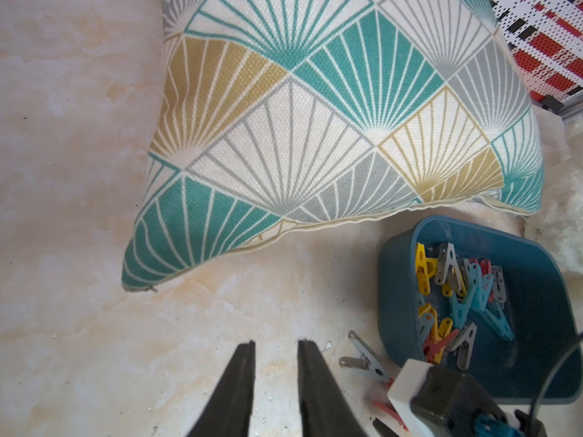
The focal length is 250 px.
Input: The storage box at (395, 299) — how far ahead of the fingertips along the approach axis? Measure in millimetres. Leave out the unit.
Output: 125
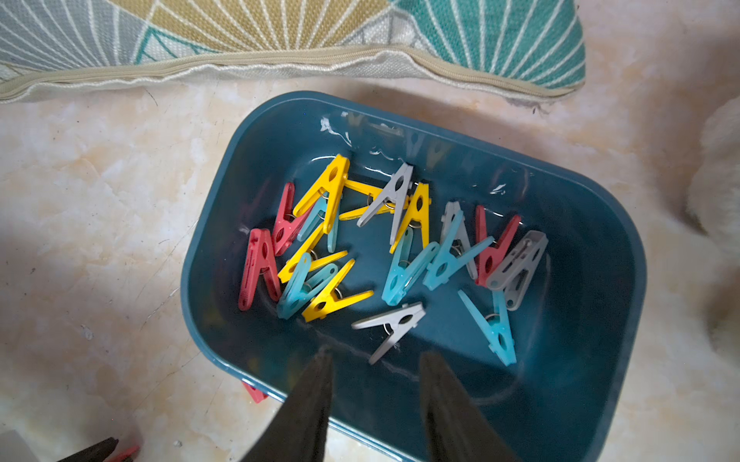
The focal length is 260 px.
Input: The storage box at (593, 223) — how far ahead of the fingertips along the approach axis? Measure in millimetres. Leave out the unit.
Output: 76
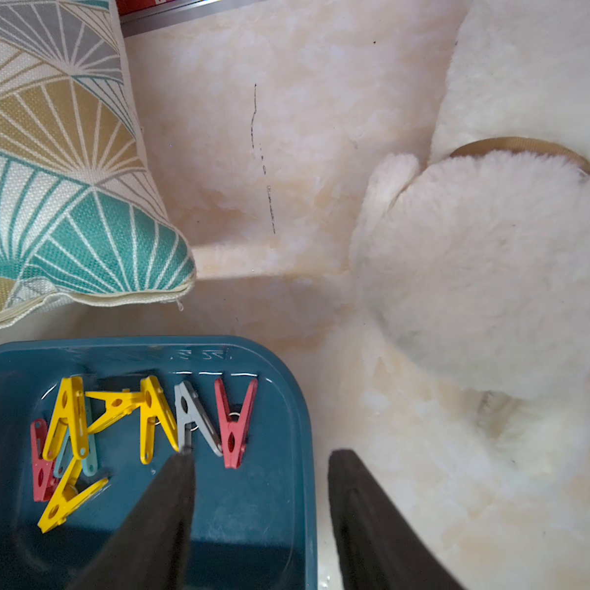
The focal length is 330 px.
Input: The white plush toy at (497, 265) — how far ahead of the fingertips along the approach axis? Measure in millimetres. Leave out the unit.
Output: 67
